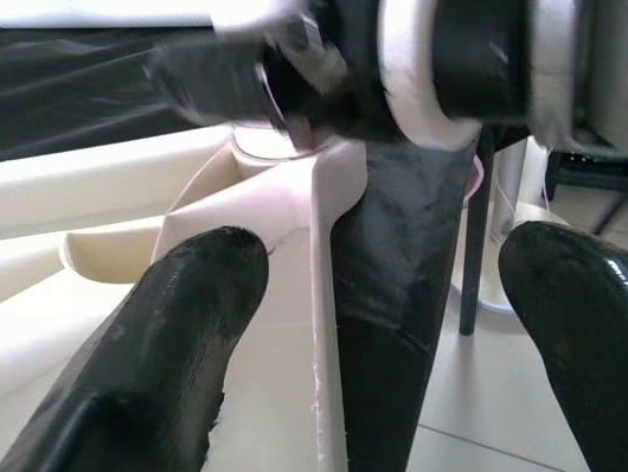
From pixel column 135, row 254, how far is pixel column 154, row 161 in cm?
4.9

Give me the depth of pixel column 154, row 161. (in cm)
19.2

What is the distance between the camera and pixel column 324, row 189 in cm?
17.2

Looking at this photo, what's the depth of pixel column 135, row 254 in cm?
15.8

